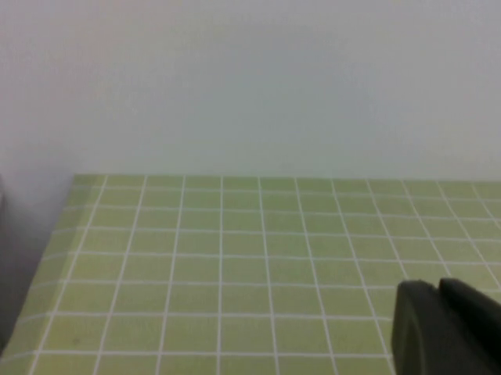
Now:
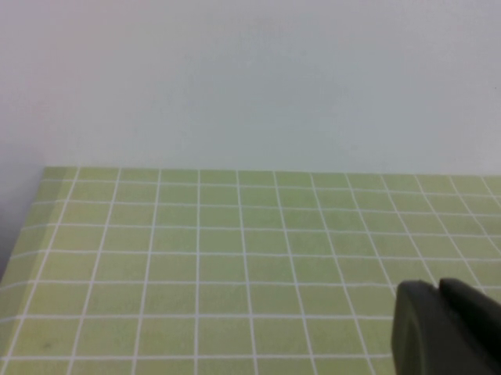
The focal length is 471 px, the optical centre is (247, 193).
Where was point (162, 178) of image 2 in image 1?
[186, 184]
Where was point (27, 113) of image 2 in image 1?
[58, 123]
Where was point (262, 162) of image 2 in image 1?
[283, 168]
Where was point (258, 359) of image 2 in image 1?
[279, 357]
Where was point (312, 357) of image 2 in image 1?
[332, 356]
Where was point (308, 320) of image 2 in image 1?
[328, 321]
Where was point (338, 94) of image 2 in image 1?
[358, 101]
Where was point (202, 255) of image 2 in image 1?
[225, 257]
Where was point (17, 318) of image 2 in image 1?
[47, 315]
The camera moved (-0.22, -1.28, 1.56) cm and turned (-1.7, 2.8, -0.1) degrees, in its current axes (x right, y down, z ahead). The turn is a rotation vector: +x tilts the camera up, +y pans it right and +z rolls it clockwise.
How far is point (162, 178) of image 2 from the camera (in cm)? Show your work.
Same point in image 1: (186, 184)
Lens distortion: small
Corrected for the turn = (186, 184) rotated by (1.7, -2.8, 0.1) degrees = (162, 170)
Parallax in y = 170 - 178 = -8 px, too small to triangulate
Depth by eye ≈ 73.3 cm
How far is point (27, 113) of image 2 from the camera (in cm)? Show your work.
Same point in image 1: (58, 123)
Lens distortion: small
Corrected for the turn = (58, 123) rotated by (1.7, -2.8, 0.1) degrees = (30, 107)
Parallax in y = 107 - 113 = -6 px, too small to triangulate
Depth by eye ≈ 68.5 cm
